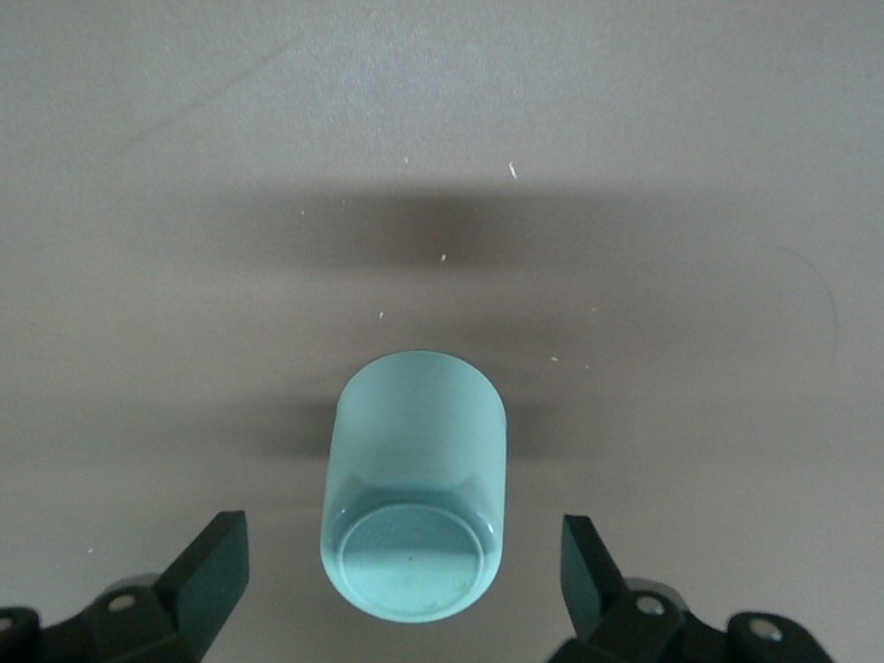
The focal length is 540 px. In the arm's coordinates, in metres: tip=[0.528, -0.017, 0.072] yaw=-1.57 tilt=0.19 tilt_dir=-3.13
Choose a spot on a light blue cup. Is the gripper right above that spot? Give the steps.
Light blue cup: at (416, 484)
Spot straight below the gripper: (410, 528)
Error right in the image ~ 0.002 m
Error up in the image ~ 0.016 m
Image right, in the arm's axes = (cos(yaw), sin(yaw)) = (cos(-1.57), sin(-1.57)) = (0.001, -1.000)
Image up, in the arm's axes = (-sin(yaw), cos(yaw)) = (1.000, 0.001)
Move = error right * image right + error up * image up = 0.002 * (0.001, -1.000) + 0.016 * (1.000, 0.001) = (0.016, -0.002) m
New position = tip + move = (0.528, -0.017) + (0.016, -0.002) = (0.544, -0.019) m
Distance to move = sqrt(0.016**2 + (-0.002)**2) = 0.016 m
Lined up (within 0.02 m)? 0.016 < 0.02, so yes
